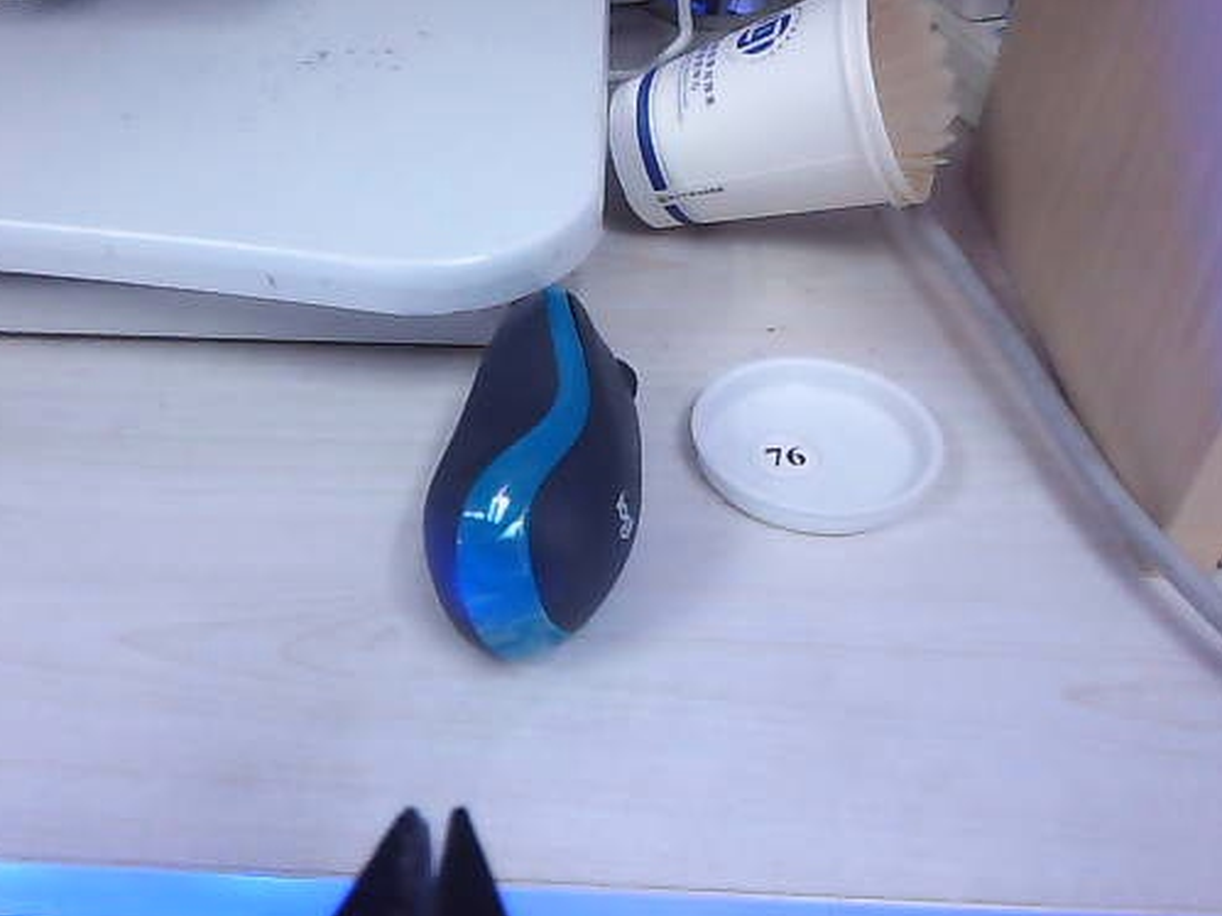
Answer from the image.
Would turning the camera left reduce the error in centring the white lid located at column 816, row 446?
no

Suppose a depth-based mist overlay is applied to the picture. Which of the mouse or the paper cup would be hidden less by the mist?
the mouse

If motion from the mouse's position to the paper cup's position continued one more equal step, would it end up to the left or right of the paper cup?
right

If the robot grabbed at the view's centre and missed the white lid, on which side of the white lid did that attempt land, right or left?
left

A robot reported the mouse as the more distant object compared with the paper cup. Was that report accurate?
no

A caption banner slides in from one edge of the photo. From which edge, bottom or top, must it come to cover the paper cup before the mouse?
top

